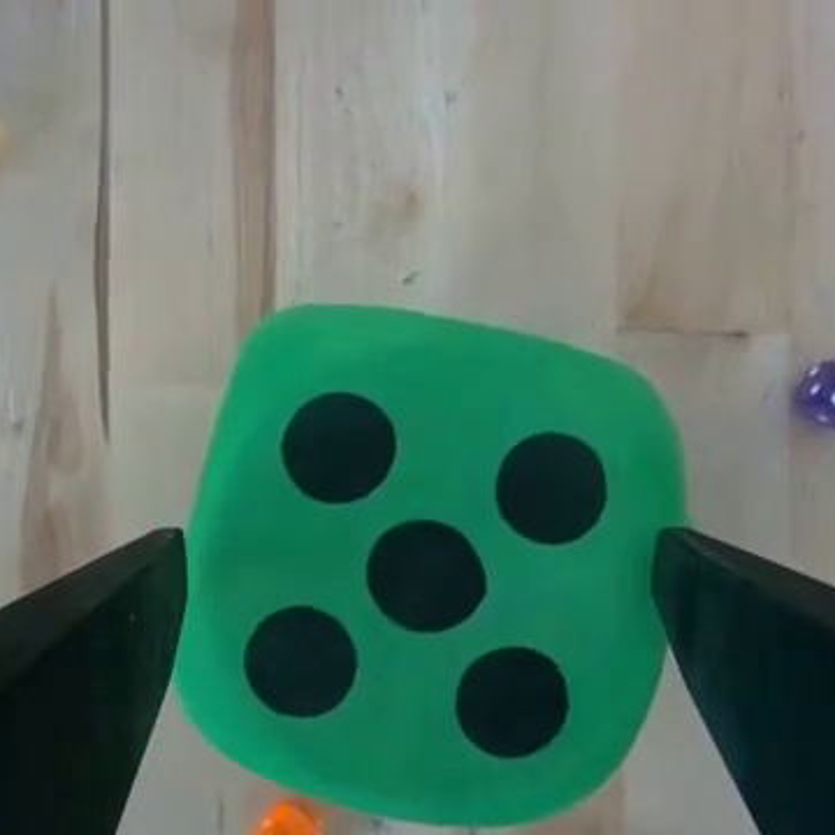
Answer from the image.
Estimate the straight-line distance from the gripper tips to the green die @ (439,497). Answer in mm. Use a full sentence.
Measured at the fingertips, my distance to the green die @ (439,497) is 9 millimetres.

